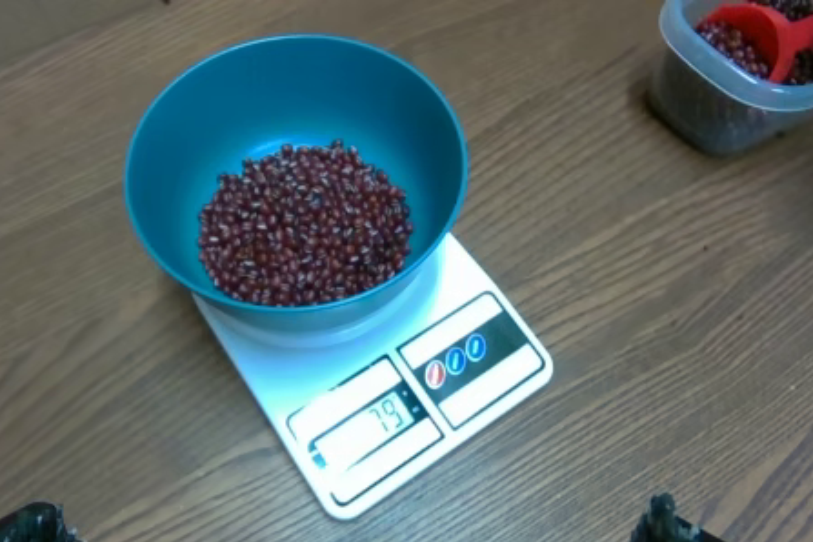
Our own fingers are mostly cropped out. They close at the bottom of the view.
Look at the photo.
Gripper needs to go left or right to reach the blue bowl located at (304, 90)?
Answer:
left
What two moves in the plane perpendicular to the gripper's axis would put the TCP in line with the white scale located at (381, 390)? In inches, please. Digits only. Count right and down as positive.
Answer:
[0.5, 4.0]
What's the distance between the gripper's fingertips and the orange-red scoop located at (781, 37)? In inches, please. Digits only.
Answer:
16.9
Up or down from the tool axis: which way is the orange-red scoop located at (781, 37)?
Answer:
up
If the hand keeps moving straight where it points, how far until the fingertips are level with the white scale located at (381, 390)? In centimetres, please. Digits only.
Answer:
20.8
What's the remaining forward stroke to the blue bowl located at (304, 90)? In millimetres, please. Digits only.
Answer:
301
